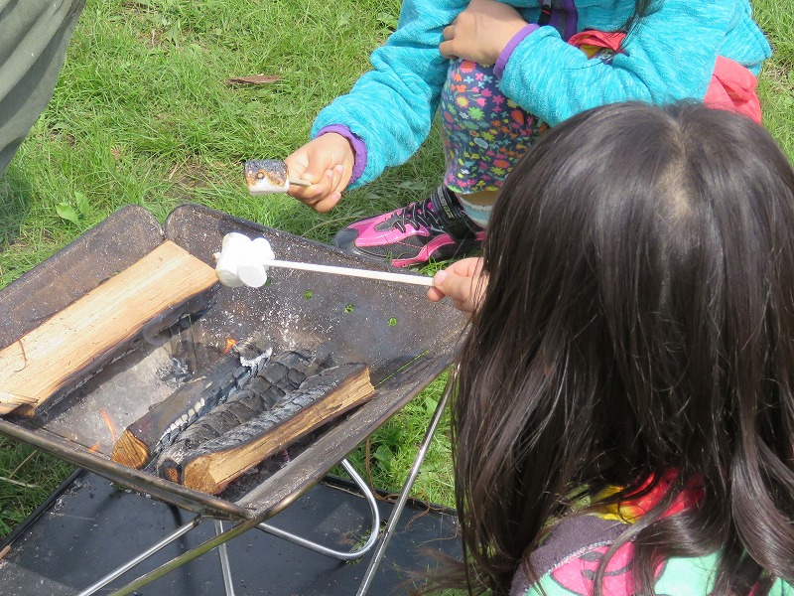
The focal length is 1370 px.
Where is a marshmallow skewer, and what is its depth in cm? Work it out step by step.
Location: (261, 257)
Edges: (215, 257), (432, 279)
Span in pixels = √((432 − 215)² + (279 − 257)²) = 218 px
Physical span ≈ 19.7 cm
Depth = focal length × physical span ÷ span in pixels = 1370 × 19.7 ÷ 218 = 123.8 cm
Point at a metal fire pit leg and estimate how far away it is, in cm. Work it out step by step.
Location: (326, 548)
Edges: (290, 541), (377, 506)
Span in pixels = √((377 − 290)² + (541 − 506)²) = 94 px
Physical span ≈ 9.6 cm
Depth = focal length × physical span ÷ span in pixels = 1370 × 9.6 ÷ 94 = 139.9 cm
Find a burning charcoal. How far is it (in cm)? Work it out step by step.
Location: (272, 429)
Edges: (171, 479), (367, 373)
Span in pixels = √((367 − 171)² + (479 − 373)²) = 223 px
Physical span ≈ 19.2 cm
Depth = focal length × physical span ÷ span in pixels = 1370 × 19.2 ÷ 223 = 118.0 cm
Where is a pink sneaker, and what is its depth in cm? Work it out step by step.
Location: (415, 232)
Edges: (333, 242), (480, 226)
Span in pixels = √((480 − 333)² + (242 − 226)²) = 148 px
Physical span ≈ 18.8 cm
Depth = focal length × physical span ÷ span in pixels = 1370 × 18.8 ÷ 148 = 174.0 cm
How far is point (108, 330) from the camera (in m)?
1.26
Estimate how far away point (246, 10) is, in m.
2.07
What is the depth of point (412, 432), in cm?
153.4
